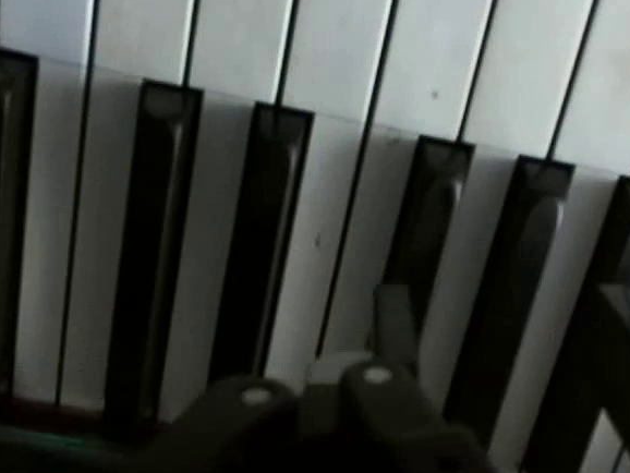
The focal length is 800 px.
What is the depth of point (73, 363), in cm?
22.9
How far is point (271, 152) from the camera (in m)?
0.201
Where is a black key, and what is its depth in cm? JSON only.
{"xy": [169, 104], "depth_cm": 20.0}
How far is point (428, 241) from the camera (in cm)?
20.9
